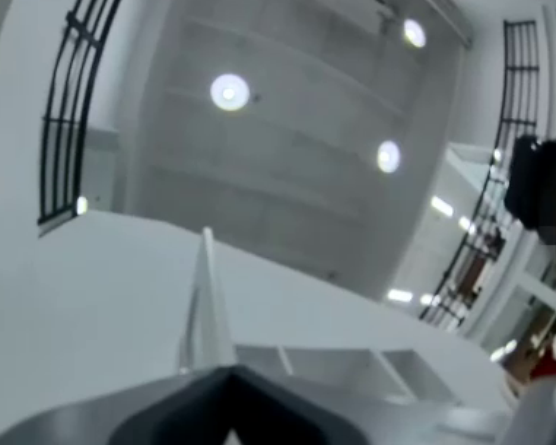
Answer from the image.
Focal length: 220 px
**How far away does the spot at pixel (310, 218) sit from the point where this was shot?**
4.916 m

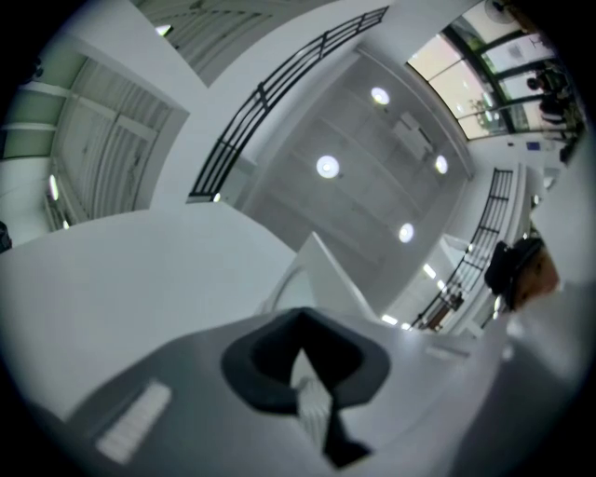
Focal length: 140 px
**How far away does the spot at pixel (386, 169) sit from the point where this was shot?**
3.706 m

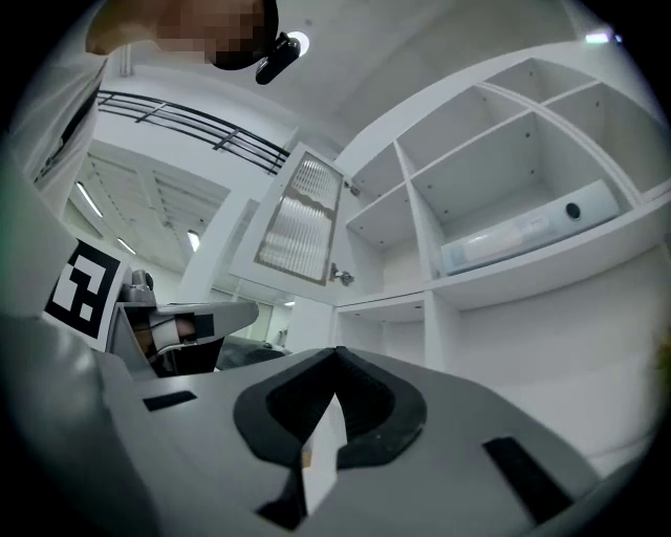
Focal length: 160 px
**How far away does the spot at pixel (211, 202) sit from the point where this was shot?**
1.830 m

